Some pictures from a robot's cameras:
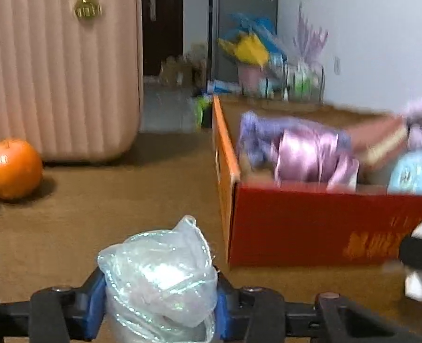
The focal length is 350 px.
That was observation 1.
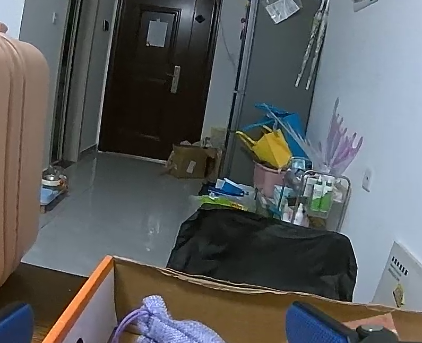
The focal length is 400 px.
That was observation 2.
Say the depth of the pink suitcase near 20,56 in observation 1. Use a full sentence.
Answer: From where the picture was taken, the pink suitcase near 20,56 in observation 1 is about 31.1 centimetres away.
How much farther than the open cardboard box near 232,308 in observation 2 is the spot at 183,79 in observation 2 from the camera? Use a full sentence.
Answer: The depth gap between the open cardboard box near 232,308 in observation 2 and the farther spot at 183,79 in observation 2 is 416.5 centimetres.
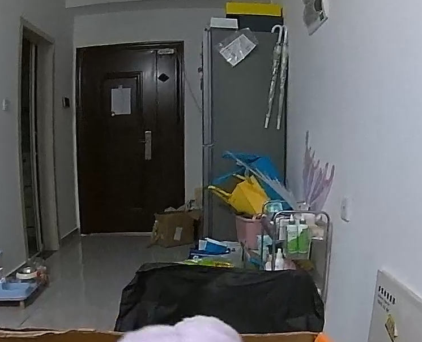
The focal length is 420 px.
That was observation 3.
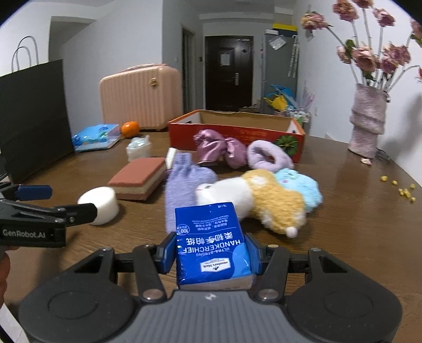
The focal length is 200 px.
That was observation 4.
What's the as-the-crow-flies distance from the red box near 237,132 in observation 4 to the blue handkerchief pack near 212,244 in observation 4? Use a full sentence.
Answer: As the crow flies, the red box near 237,132 in observation 4 to the blue handkerchief pack near 212,244 in observation 4 is 34.7 centimetres.
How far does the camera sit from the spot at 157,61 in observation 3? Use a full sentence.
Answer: Along the camera's viewing axis, the spot at 157,61 in observation 3 is 449.6 centimetres out.
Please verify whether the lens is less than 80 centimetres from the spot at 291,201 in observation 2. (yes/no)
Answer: no
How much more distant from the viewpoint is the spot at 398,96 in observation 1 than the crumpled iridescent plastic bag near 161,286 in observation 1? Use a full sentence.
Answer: The depth of the spot at 398,96 in observation 1 minus the depth of the crumpled iridescent plastic bag near 161,286 in observation 1 comes out to 110.1 centimetres.
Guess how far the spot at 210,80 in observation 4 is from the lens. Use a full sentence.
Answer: The depth of the spot at 210,80 in observation 4 is 430.7 centimetres.
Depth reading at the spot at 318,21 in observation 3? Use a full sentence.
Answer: The spot at 318,21 in observation 3 has a depth from the camera of 194.7 centimetres.
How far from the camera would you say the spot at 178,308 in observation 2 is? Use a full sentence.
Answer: The camera is separated from the spot at 178,308 in observation 2 by 31.3 centimetres.
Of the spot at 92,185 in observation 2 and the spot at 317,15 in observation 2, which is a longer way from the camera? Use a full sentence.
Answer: Comparing how far the spot at 92,185 in observation 2 and the spot at 317,15 in observation 2 are from the camera, the farther is the spot at 92,185 in observation 2.
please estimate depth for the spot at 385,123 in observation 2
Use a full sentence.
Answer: Relative to the camera, the spot at 385,123 in observation 2 sits at a depth of 156.8 centimetres.
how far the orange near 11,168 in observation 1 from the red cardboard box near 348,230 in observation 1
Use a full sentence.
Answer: A string stretched from the orange near 11,168 in observation 1 to the red cardboard box near 348,230 in observation 1 would measure 29.3 centimetres.
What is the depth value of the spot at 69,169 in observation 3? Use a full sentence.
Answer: In camera coordinates, the spot at 69,169 in observation 3 has a depth of 433.7 centimetres.
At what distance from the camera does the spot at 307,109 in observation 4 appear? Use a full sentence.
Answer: The range from the camera to the spot at 307,109 in observation 4 is 196.2 centimetres.
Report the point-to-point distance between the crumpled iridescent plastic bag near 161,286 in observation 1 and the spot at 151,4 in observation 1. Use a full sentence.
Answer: The segment joining the crumpled iridescent plastic bag near 161,286 in observation 1 and the spot at 151,4 in observation 1 has a length of 464.4 centimetres.
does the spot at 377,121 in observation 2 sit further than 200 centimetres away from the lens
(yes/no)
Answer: no
